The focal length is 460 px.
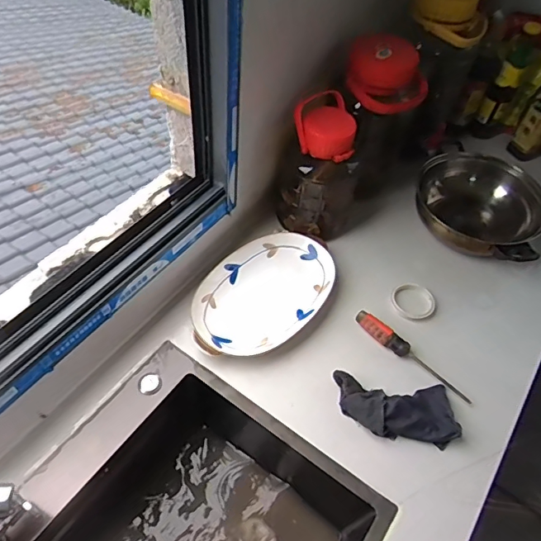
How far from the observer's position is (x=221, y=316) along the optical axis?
81.0 centimetres

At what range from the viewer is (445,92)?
102.5cm

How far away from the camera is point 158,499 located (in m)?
0.784

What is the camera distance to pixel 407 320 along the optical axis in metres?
0.843

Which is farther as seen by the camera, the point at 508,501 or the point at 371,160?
the point at 508,501

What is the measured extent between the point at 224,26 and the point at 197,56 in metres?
0.074

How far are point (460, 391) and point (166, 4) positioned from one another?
0.754 meters

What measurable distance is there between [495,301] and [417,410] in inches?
18.15

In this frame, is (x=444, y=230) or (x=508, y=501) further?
(x=508, y=501)

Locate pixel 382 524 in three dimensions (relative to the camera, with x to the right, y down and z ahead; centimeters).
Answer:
(15.6, 35.7, 63.7)

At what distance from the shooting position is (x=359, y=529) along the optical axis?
0.745 meters

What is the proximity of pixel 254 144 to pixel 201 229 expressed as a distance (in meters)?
0.999

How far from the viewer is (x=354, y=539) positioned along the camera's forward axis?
74.0 cm

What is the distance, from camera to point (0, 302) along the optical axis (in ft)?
2.377

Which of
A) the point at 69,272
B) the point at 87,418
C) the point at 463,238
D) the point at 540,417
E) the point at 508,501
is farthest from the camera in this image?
the point at 508,501

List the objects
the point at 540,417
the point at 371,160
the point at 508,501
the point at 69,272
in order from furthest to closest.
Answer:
the point at 508,501 > the point at 540,417 > the point at 371,160 > the point at 69,272

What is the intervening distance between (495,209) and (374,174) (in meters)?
0.283

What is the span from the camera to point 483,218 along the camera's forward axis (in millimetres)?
1036

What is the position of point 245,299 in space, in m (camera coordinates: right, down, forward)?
(-0.046, 0.053, 0.844)

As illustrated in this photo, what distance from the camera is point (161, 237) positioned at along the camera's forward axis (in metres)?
0.815

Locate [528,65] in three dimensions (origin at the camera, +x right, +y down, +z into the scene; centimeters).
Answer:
(60.9, -48.4, 113.3)

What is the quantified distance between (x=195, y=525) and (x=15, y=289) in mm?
495

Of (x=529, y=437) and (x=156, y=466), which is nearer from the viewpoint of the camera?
(x=156, y=466)
